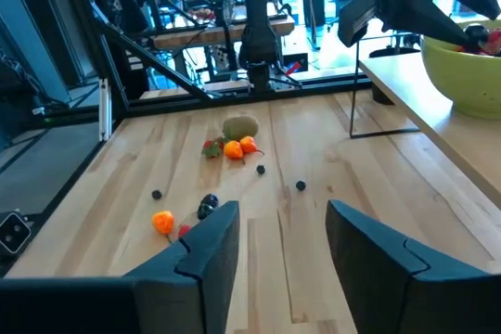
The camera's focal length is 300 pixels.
Question: sideways + vertical offset from gripper axis to the lime-green bowl located at [496, 87]
Roughly is fine.
Answer: Centering the claw on the lime-green bowl located at [496, 87] means moving it 7 in right and 1 in up.

Question: Approach-axis distance from fingertips to the lime-green bowl located at [496, 87], please. Roughly is fine.
Answer: Measured along the approach axis, the fingertips are short of the lime-green bowl located at [496, 87] by 6 in.

